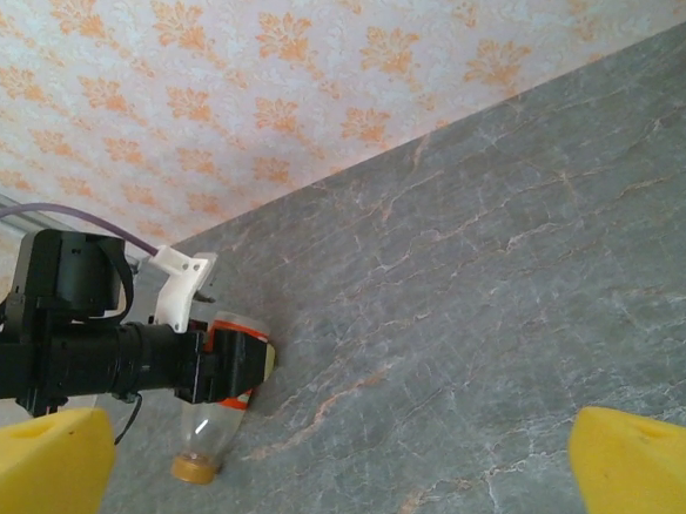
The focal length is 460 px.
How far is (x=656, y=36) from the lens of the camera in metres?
0.356

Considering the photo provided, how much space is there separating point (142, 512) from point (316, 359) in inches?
10.71

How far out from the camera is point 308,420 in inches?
15.96

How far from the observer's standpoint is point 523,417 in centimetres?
29.6

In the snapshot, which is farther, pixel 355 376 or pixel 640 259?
pixel 355 376

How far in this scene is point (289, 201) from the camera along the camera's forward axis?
57.8 centimetres

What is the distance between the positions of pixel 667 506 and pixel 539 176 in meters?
0.333

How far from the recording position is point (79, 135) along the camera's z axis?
552mm

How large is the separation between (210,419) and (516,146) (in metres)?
0.385

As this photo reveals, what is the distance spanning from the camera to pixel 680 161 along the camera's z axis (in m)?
0.304

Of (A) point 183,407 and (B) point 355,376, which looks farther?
(A) point 183,407

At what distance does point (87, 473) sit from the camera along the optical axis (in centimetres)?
8.5

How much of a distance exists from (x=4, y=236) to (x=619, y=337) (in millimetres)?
822

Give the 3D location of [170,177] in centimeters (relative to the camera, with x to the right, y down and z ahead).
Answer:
(-22.9, -10.5, 60.7)

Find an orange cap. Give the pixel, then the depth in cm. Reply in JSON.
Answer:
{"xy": [194, 467], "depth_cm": 43.2}

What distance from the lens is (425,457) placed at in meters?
0.325

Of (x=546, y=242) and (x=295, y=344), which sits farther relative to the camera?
(x=295, y=344)

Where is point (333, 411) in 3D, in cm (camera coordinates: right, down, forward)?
(-0.9, 13.2, 39.3)
